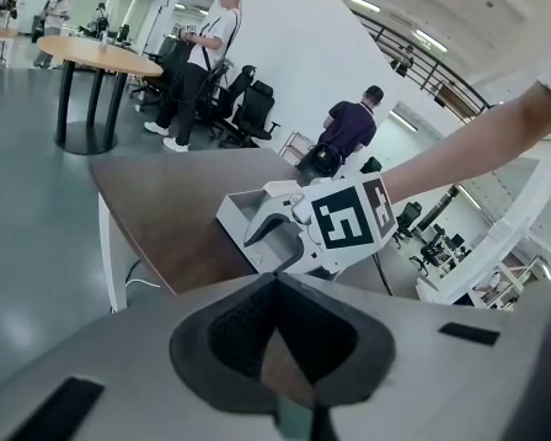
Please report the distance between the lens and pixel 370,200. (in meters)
0.15 m
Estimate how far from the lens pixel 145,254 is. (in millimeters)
221 mm
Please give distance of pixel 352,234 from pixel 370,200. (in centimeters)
3 cm
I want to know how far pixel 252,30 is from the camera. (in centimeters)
186 cm
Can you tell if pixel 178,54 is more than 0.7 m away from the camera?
Yes
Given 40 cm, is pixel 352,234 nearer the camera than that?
Yes
